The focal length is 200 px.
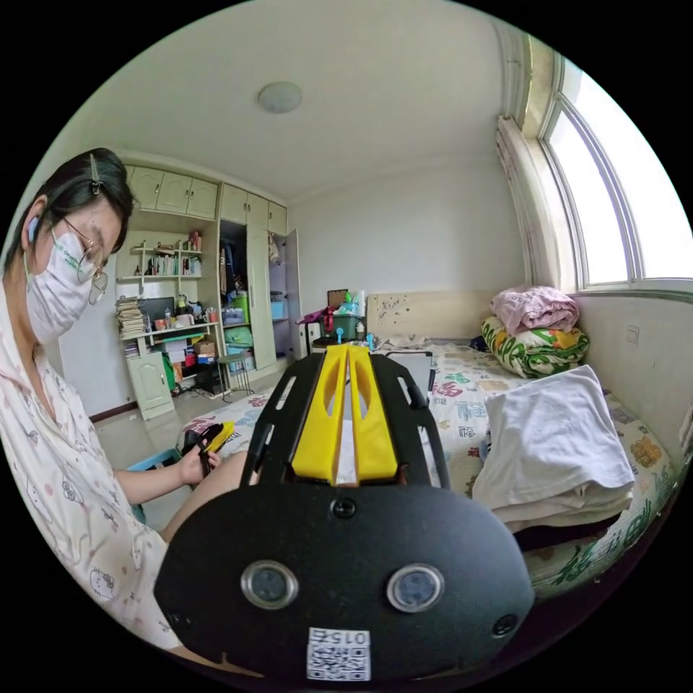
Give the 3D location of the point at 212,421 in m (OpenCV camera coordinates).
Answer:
(-0.835, 0.445, 1.095)

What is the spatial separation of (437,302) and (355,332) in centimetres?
159.7

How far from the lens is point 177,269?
296.8 cm

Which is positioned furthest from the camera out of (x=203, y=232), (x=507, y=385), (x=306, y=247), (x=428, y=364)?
(x=306, y=247)

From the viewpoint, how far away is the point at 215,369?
10.664 ft

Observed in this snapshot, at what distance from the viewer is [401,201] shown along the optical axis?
3139 mm

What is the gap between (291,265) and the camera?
14.952ft

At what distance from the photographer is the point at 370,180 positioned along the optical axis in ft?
10.87

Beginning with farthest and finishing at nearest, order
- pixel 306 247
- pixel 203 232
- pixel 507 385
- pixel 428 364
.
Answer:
1. pixel 306 247
2. pixel 203 232
3. pixel 428 364
4. pixel 507 385

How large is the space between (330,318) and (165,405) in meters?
3.31

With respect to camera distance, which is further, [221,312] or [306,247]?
[306,247]

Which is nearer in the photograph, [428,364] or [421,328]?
[428,364]

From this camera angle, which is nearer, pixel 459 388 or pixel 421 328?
pixel 459 388

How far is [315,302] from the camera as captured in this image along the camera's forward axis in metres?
4.46

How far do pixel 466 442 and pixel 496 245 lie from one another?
10.987ft

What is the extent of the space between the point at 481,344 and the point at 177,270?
5.42 m

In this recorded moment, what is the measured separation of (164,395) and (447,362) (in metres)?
4.10

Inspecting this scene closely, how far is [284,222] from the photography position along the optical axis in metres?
4.35

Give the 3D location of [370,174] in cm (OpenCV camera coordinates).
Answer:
(57.1, -369.1, 328.4)

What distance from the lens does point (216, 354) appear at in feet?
11.12

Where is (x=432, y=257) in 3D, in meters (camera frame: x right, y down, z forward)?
(1.541, -1.628, 3.124)

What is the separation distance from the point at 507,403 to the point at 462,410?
22.46 inches

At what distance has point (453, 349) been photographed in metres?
2.74
